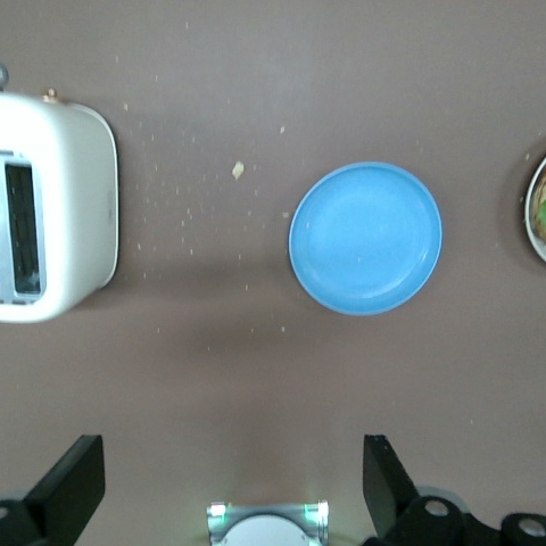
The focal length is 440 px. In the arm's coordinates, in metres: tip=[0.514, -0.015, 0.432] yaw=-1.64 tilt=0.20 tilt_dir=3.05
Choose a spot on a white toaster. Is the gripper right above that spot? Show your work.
White toaster: at (23, 165)
Going straight down, the gripper lands at: (256, 229)
Gap right in the image ≈ -0.219 m
Gap up in the image ≈ 0.093 m
Image right, in the arm's axes = (cos(yaw), sin(yaw)) = (cos(-1.64), sin(-1.64)) = (-0.069, -0.998)
Image up, in the arm's axes = (-sin(yaw), cos(yaw)) = (0.998, -0.069)
Move = gap right × image right + gap up × image up = -0.219 × (-0.069, -0.998) + 0.093 × (0.998, -0.069) = (0.108, 0.212) m
New position = tip + move = (0.514, -0.015) + (0.108, 0.212) = (0.622, 0.197) m
Distance to move = √(0.108² + 0.212²) = 0.238 m
Lined up (within 0.02 m)? 0.238 ≥ 0.02, so no
